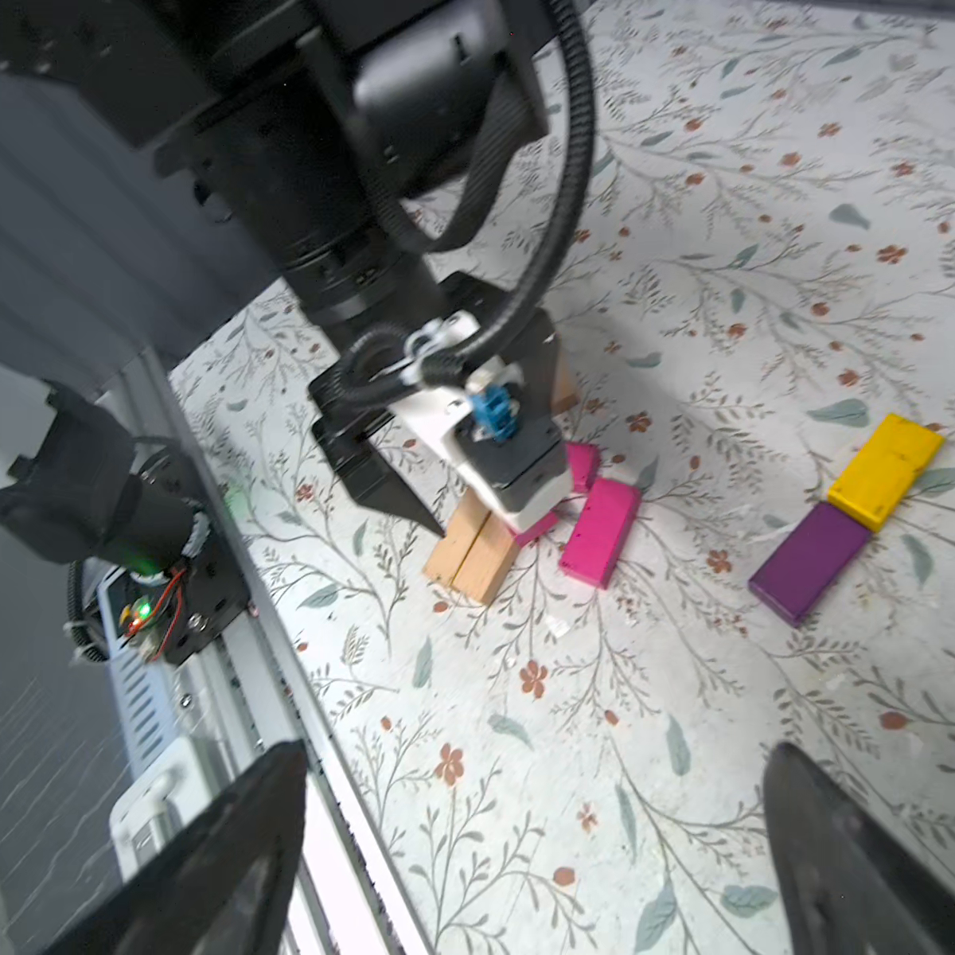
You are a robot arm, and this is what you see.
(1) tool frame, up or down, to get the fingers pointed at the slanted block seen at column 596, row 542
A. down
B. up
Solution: A
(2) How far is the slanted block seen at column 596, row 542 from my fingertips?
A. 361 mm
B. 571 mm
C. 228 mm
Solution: C
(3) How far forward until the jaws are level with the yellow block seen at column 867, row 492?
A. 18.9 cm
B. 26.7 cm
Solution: A
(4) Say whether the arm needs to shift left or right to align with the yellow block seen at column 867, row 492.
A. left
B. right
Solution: B
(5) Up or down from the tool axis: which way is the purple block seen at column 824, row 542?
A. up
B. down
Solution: B
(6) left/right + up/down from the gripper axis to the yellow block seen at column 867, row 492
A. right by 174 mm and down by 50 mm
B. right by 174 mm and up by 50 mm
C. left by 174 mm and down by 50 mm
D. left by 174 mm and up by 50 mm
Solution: A
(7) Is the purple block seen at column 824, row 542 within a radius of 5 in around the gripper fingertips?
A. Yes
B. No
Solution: B
